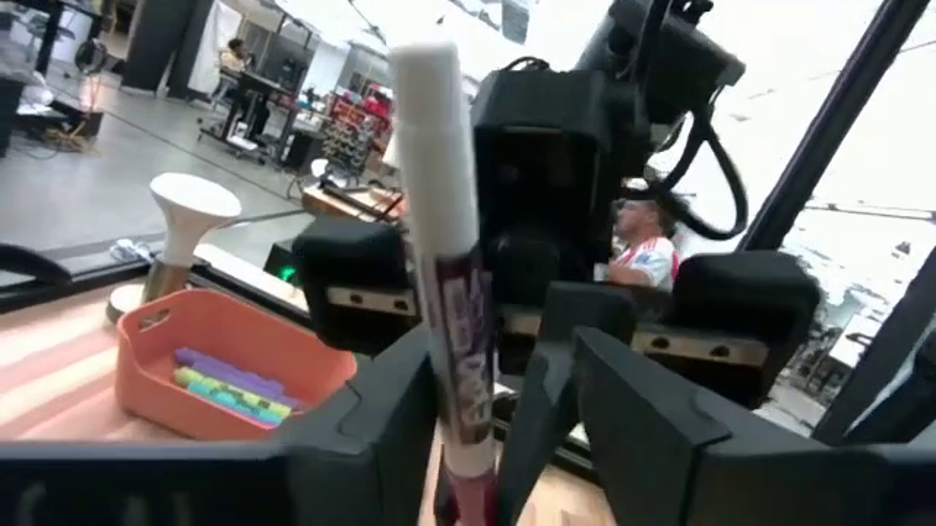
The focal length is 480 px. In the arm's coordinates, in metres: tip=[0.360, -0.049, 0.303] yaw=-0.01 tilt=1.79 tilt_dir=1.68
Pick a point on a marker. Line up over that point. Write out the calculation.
Marker: at (430, 126)
Spot straight below the gripper: (447, 474)
Offset right in the image ≈ -0.033 m
Offset up in the image ≈ -0.045 m, ignoring height (the point only appears above the landing spot because of the viewpoint)
Image right, in the arm's axes = (cos(yaw), sin(yaw)) = (cos(-0.01), sin(-0.01)) = (1.000, -0.010)
Image up, in the arm's axes = (-sin(yaw), cos(yaw)) = (0.010, 1.000)
Move = offset right × image right + offset up × image up = -0.033 × (1.000, -0.010) + (-0.045) × (0.010, 1.000) = (-0.033, -0.045) m
Target = tip + move = (0.360, -0.049) + (-0.033, -0.045) = (0.327, -0.094) m
Length of the move = √((-0.033)² + (-0.045)²) = 0.056 m
Lined up to begin with (within 0.02 m)? 0.056 ≥ 0.02, so no
